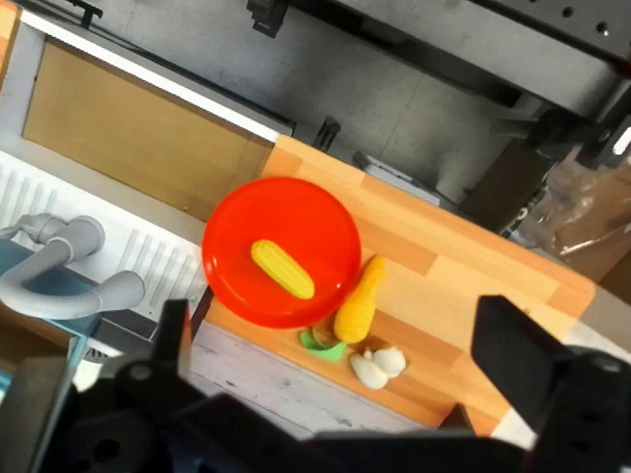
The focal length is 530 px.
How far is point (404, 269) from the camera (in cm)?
62.3
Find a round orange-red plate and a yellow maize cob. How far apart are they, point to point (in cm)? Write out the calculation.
Round orange-red plate: at (281, 203), depth: about 61.1 cm
Yellow maize cob: at (282, 269), depth: about 62.0 cm
Difference in the image plane: about 7.6 cm
Depth difference = 62.0 - 61.1 = 0.9 cm
Distance = sqrt(difference in the image plane^2 + depth difference^2) = sqrt(7.6^2 + 0.9^2) = 7.7 cm
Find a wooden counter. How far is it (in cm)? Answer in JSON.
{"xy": [453, 316], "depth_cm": 63.4}
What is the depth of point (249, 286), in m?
0.644
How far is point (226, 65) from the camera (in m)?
1.176
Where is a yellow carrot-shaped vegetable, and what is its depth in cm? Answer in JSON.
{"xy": [361, 307], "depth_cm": 61.1}
